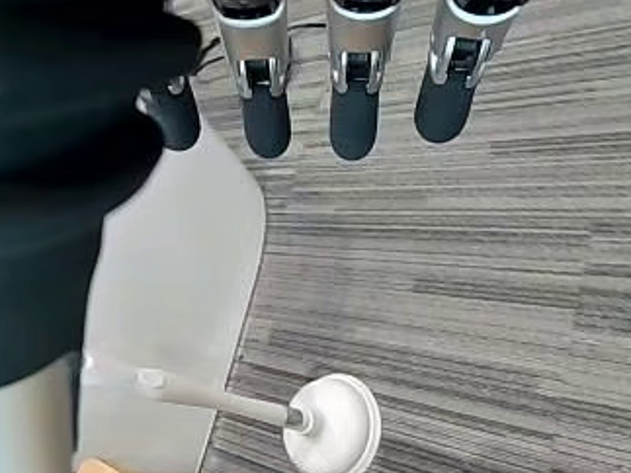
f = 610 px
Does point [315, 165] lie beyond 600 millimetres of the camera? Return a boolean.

true

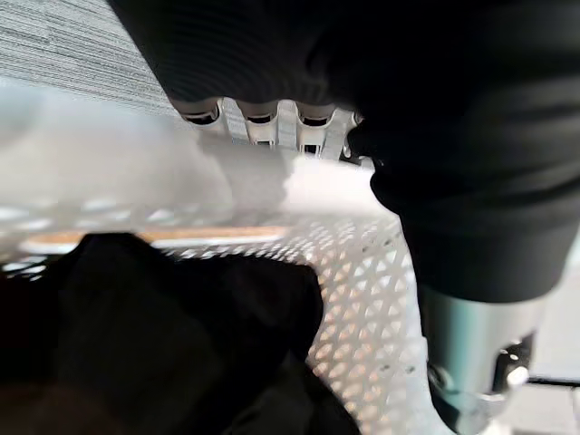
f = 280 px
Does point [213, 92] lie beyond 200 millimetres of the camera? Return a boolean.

false

